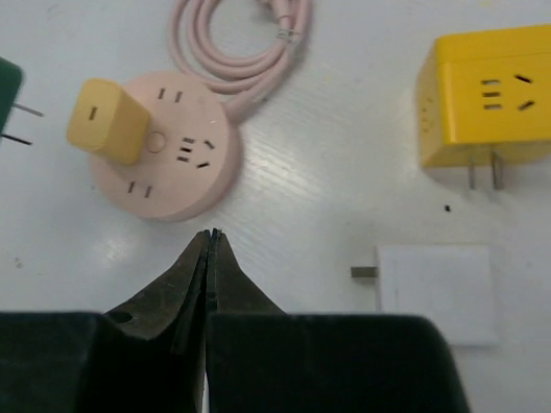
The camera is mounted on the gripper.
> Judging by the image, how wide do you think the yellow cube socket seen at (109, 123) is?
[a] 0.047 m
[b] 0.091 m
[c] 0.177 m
[a] 0.047 m
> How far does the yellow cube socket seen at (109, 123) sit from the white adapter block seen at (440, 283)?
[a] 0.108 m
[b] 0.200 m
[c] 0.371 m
[b] 0.200 m
